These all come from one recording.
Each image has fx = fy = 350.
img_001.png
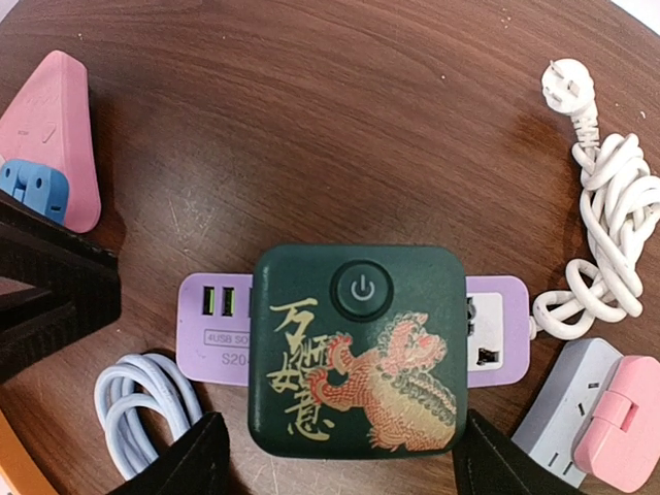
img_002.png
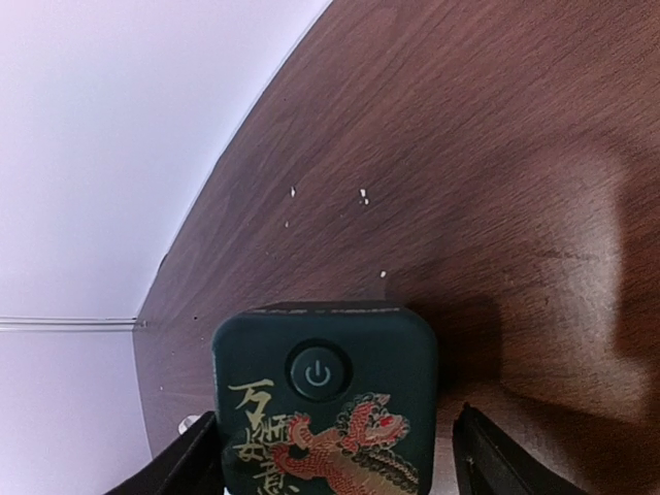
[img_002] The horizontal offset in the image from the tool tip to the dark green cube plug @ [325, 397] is 0.4 cm to the left.
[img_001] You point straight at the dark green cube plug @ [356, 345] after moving 0.3 cm to the right and 3.3 cm up.
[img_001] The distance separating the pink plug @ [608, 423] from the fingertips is 13.2 cm.
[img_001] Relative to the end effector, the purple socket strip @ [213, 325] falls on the left.
